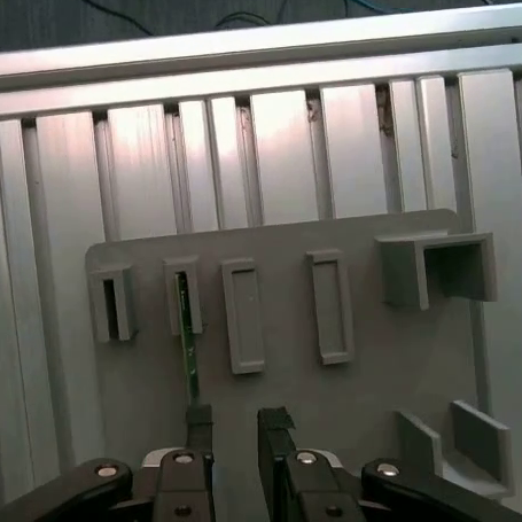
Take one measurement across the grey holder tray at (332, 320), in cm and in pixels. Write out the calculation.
True size: about 20.5 cm
Edge pixels: (100, 388), (471, 352)
Size in pixels = sqrt((471 - 100)^2 + (388 - 352)^2) = 373 px
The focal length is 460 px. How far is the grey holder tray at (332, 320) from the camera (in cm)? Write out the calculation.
Depth = focal length * true size / size in pixels = 460 * 20.5 / 373 = 25.3 cm
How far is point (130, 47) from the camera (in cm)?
25.0
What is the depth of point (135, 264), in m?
0.245
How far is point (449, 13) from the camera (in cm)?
25.3
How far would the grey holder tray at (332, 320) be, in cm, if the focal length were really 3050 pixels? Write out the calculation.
Depth = focal length * true size / size in pixels = 3050 * 20.5 / 373 = 167.6 cm
